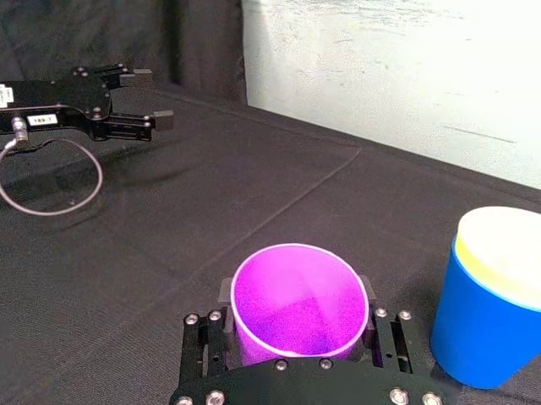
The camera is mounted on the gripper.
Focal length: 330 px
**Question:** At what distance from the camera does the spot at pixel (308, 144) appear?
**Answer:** 477 mm.

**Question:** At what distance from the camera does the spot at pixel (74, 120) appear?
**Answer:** 304 mm.

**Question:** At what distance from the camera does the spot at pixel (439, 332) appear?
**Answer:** 198 mm.

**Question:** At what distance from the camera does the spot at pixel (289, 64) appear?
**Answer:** 853 mm.

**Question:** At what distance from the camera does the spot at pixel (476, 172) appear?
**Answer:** 404 mm.

